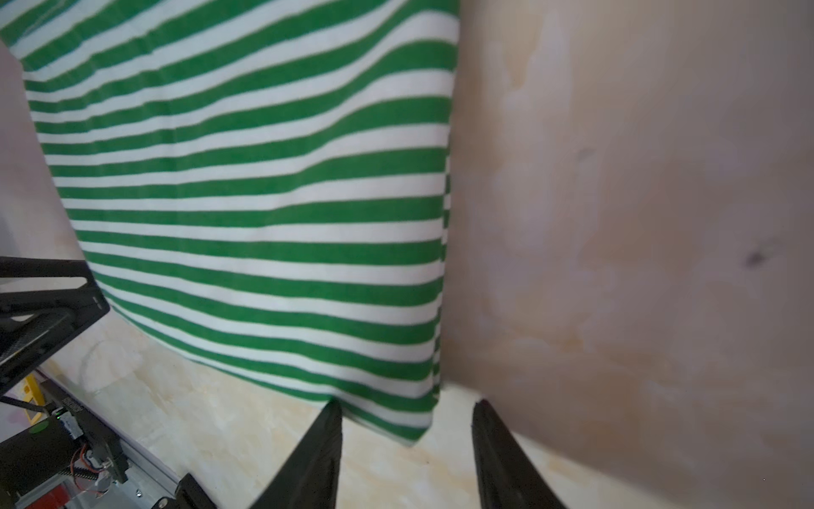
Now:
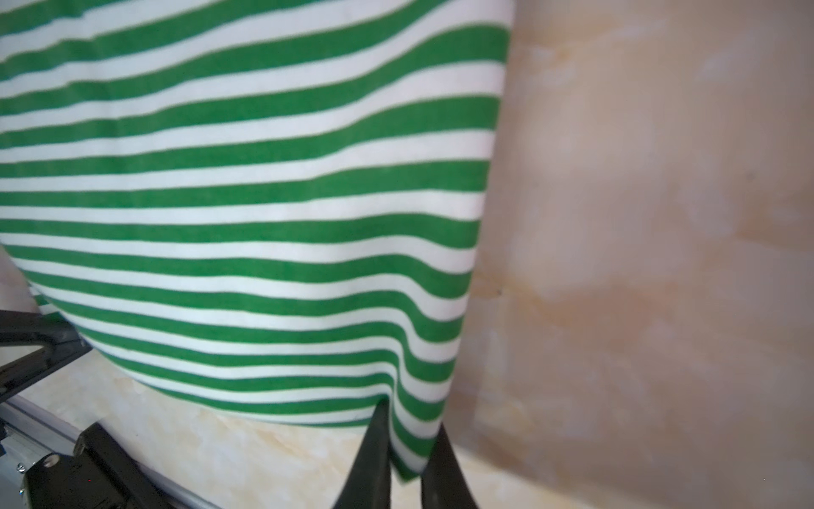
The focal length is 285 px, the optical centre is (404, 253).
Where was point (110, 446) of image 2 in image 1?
[198, 492]
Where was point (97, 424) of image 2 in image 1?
[189, 475]
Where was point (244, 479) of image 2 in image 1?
out of view
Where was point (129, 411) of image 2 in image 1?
[210, 471]
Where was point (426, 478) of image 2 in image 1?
on the gripper
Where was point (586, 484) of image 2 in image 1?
out of view
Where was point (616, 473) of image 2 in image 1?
out of view
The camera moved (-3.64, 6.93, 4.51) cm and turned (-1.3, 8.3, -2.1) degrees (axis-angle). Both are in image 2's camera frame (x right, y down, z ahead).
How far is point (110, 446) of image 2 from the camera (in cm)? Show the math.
Match in image 1: (198, 492)
Lens distortion: small, but non-square pixels can throw off triangulation
Depth by eye: about 18.2 cm
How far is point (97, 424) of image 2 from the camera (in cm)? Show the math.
Match in image 1: (189, 475)
Lens distortion: small, but non-square pixels can throw off triangulation
Depth by eye: about 18.5 cm
